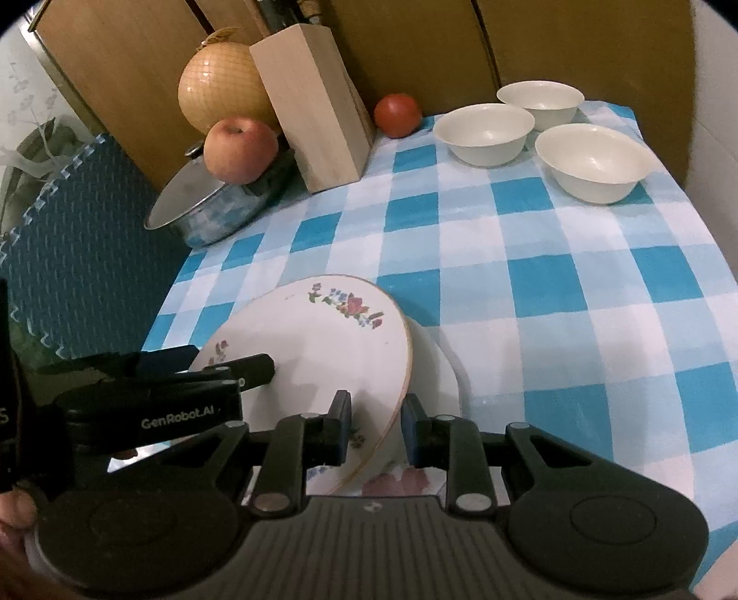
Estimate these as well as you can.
What's the z-distance of the counter @ x=577, y=296 from the camera? (in m) Answer: 0.219 meters.
The red tomato @ x=398, y=114 and point x=620, y=415: which is further from the camera? Answer: The red tomato @ x=398, y=114.
How far is the netted yellow pomelo @ x=222, y=88 from where the picture was taken? (in m) Answer: 0.324 meters.
What is the depth value of point x=528, y=284? (in m) Answer: 0.241 meters.
Could you estimate how far the pale wooden knife block @ x=314, y=111 is from the camera? (in m) Answer: 0.346 meters.
Give me the range from the camera to point x=81, y=328. (in m) Answer: 0.552 meters.
What distance is point x=110, y=299 from the camera at? (in m) Answer: 0.627 meters.
How far is point x=618, y=138 from me, looking through this camera? (in m) Answer: 0.240 meters.
